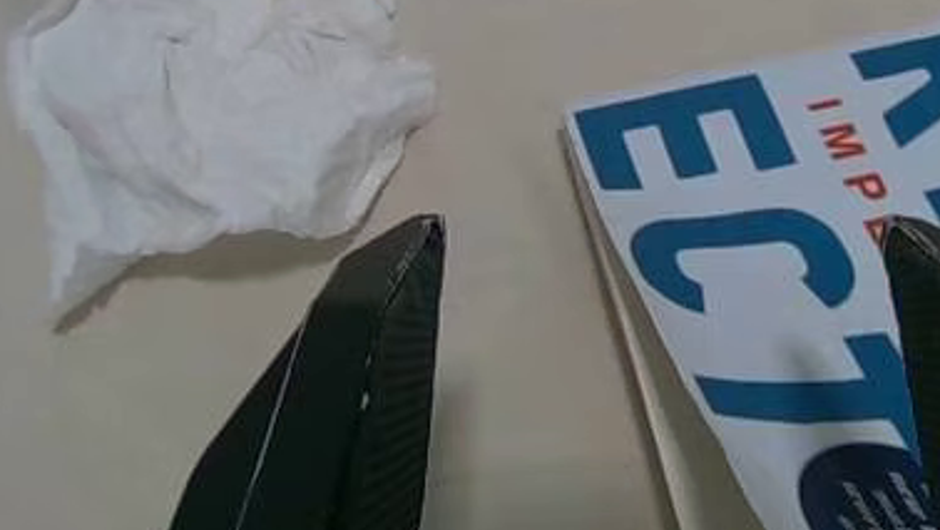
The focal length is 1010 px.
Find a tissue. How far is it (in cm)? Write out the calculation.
Location: (215, 113)
Edge pixels: (39, 157), (402, 50)
Size in the image = sqrt((402 - 39)^2 + (157 - 50)^2) = 378 px
Actual size: about 8.3 cm
Distance from the camera = focal length * actual size / size in the image = 1010 * 8.3 / 378 = 22.2 cm
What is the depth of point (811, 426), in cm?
15.8
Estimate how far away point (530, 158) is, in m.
0.225
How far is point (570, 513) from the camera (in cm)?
17.8
